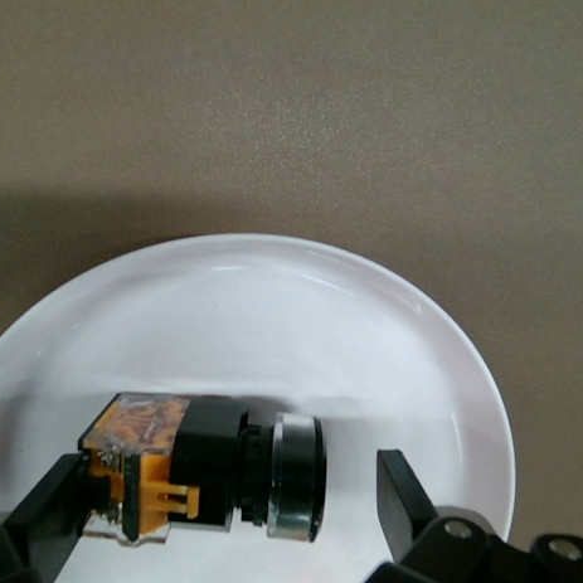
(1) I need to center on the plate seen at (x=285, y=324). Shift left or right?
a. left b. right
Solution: b
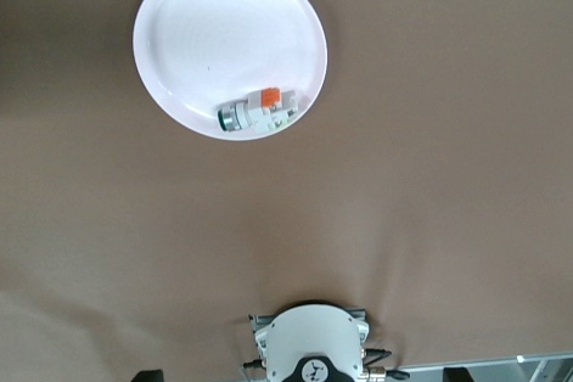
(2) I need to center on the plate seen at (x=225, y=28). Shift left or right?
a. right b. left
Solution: b
